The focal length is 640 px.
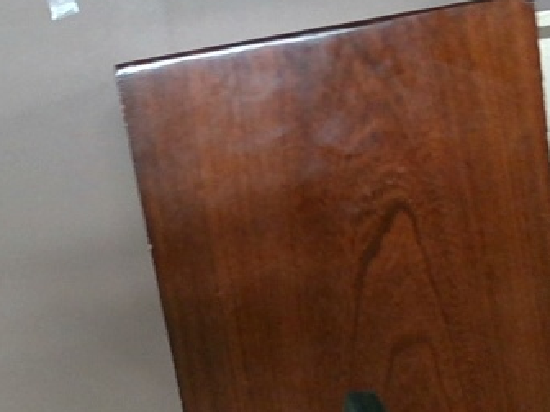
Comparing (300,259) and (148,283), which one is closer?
(300,259)

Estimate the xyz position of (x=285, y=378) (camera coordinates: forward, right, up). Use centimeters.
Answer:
(41.7, 0.5, -11.0)

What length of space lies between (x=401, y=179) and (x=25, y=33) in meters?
0.365

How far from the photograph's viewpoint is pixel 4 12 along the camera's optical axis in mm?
541

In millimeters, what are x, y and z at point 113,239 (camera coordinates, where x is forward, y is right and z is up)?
(595, -154, -32)

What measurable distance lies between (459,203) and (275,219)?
11.5 cm

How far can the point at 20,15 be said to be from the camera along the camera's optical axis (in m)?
0.543

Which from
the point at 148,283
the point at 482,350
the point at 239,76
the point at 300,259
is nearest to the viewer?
the point at 239,76

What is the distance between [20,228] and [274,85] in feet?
1.072

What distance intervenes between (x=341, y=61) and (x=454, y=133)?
8.3 cm

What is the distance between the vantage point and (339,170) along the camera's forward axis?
0.396 meters

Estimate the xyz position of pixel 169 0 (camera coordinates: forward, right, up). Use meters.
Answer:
(0.560, -0.096, 0.187)

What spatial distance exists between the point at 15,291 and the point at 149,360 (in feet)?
0.481

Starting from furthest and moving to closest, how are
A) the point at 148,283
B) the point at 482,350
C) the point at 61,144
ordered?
1. the point at 148,283
2. the point at 61,144
3. the point at 482,350

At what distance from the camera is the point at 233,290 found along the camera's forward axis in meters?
0.401

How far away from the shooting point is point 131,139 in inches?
14.71

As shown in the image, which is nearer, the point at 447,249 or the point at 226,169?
the point at 226,169

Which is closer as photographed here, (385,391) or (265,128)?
(265,128)

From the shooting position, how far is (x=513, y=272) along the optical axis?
425 millimetres

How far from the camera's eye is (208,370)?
1.342 ft

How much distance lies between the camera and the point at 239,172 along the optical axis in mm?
387

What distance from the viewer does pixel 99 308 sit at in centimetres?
60.6

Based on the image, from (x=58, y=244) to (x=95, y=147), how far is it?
0.100 m
